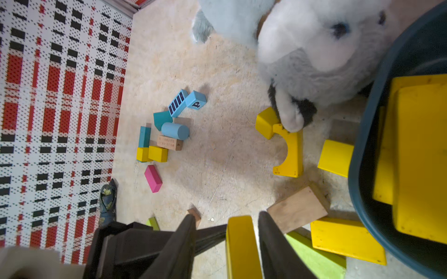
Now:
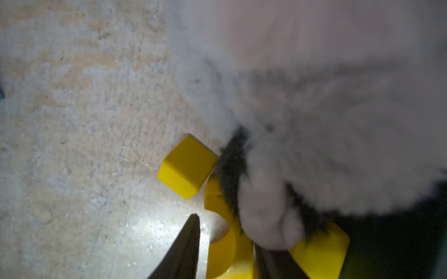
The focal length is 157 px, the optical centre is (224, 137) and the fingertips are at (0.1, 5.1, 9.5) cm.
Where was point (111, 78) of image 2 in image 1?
[239, 87]
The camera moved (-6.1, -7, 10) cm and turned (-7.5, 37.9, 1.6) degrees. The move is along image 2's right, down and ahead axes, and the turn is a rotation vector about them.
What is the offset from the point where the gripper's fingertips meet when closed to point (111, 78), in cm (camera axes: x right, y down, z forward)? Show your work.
Same point in image 1: (239, 87)
Lens distortion: small, but non-square pixels can throw off triangulation
Depth by eye ~ 11.1 cm
Right of the camera ~ -8.1 cm
Down from the camera ~ -3.9 cm
Offset = (right, down, depth) - fingertips = (-8.1, -3.9, 11.1) - (0.1, 5.1, 9.5) = (-8.2, -9.0, 1.6) cm
Is that point where the fingertips would close? no
